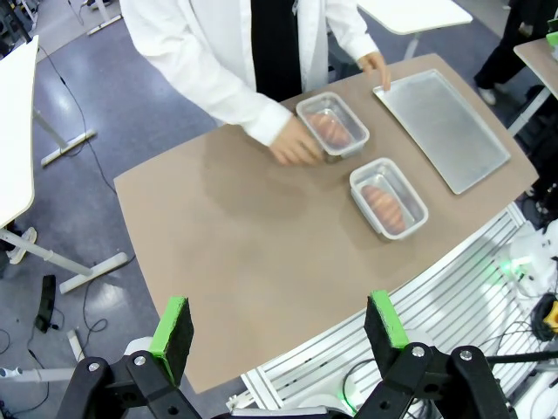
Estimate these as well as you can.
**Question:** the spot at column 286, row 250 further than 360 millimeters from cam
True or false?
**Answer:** True.

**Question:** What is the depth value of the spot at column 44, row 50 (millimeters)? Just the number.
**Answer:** 2269

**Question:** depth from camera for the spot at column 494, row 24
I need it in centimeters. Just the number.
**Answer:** 253.2

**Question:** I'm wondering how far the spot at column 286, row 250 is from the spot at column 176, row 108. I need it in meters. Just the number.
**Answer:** 1.674

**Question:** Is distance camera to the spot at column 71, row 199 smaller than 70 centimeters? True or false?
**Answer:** False.

